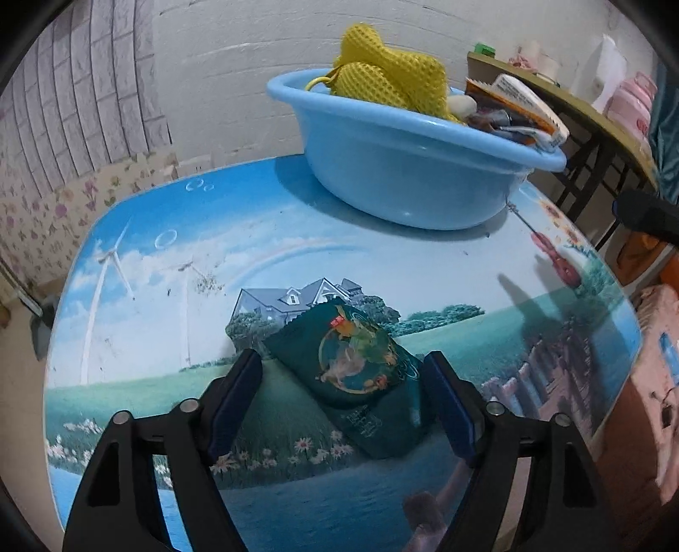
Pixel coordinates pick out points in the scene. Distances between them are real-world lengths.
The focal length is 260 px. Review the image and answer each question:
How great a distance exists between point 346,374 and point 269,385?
0.037m

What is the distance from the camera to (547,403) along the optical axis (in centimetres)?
10.9

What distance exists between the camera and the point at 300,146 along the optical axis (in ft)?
2.238

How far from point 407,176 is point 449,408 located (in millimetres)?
113

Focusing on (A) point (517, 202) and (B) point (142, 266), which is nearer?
(B) point (142, 266)

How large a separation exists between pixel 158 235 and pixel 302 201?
12.5 cm

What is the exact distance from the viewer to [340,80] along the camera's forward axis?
107 millimetres

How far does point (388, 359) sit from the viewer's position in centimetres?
11.7

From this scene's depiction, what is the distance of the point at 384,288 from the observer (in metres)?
0.155

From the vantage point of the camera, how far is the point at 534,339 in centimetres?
13.8

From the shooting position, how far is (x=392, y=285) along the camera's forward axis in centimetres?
15.7

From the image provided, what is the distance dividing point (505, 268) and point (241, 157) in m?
0.722

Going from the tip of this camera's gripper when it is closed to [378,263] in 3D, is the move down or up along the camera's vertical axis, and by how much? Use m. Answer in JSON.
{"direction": "up", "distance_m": 0.048}

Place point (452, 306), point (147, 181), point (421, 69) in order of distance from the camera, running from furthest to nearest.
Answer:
point (147, 181), point (452, 306), point (421, 69)

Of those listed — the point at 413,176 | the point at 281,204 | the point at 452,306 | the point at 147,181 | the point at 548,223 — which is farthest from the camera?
the point at 147,181

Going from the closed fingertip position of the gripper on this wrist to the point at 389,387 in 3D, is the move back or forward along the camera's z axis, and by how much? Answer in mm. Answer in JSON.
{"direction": "back", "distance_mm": 19}

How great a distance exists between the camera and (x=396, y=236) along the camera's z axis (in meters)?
0.184

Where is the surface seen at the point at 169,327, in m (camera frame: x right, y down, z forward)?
(-0.101, 0.025, 0.128)

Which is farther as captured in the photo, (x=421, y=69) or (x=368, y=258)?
(x=368, y=258)

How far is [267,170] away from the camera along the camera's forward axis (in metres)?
0.234

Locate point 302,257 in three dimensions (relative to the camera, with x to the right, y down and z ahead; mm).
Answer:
(-25, -17, 166)

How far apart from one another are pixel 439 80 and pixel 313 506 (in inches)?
7.60

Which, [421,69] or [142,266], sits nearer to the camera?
[421,69]

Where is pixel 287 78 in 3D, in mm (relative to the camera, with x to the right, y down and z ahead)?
(-47, -179, 172)

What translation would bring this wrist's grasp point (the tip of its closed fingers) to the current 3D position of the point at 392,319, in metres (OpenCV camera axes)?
(0.029, -0.015, 0.012)

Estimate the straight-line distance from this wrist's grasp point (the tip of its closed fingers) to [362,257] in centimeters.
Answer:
6.7

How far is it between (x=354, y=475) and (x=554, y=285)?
0.213 m
